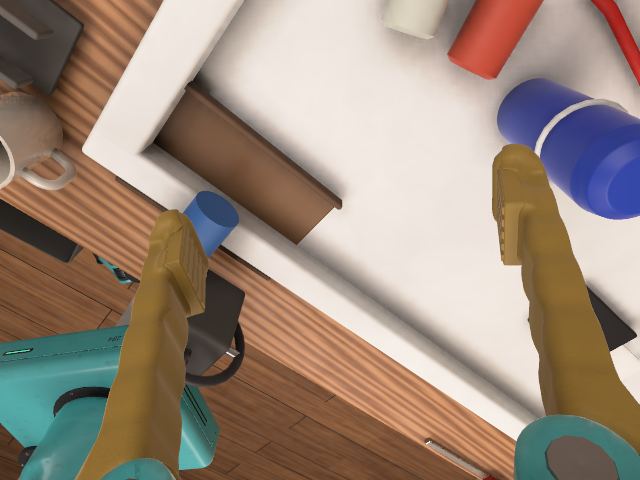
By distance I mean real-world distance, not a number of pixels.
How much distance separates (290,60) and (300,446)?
6.804 ft

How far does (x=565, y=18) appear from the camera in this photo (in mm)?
388

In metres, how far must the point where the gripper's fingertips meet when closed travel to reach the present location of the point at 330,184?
0.314

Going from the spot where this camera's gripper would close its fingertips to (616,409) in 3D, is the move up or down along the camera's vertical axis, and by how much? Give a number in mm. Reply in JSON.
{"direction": "down", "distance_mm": 41}

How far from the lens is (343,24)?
396mm

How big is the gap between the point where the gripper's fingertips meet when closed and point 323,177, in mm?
311

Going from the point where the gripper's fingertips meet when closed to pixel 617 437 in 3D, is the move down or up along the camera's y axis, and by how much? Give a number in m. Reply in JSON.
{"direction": "down", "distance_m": 0.043}

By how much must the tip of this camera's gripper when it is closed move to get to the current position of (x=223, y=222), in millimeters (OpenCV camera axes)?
(-108, -6, 244)

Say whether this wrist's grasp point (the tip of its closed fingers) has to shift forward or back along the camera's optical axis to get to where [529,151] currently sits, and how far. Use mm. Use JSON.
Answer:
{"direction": "back", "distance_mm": 28}

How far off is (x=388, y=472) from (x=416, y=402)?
176.2 centimetres

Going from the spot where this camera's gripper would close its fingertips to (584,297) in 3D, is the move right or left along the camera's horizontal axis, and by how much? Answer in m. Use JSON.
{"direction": "right", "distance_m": 0.052}

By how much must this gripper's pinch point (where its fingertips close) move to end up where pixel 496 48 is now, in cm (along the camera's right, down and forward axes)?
(14.6, -15.5, 18.1)

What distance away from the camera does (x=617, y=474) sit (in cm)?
5.9

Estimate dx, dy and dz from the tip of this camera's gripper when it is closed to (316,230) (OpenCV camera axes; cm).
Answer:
(-1.3, 0.0, 34.4)

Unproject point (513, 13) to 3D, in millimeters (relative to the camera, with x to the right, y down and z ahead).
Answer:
(162, -190, 342)

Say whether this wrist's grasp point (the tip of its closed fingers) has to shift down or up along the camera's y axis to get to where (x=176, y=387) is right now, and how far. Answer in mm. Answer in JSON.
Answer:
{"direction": "down", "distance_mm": 55}

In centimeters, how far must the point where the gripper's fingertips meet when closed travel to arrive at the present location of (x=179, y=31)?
29.0

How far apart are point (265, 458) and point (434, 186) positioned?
2.102 m

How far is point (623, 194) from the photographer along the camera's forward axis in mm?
279

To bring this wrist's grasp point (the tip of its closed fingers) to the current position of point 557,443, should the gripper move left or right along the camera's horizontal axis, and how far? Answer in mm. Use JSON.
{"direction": "right", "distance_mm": 29}
